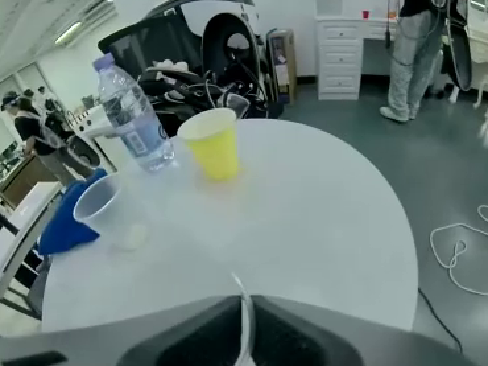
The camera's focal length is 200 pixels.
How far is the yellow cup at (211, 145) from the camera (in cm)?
23.8
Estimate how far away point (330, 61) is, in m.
1.493
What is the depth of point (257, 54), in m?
0.723
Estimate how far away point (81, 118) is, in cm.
285.5
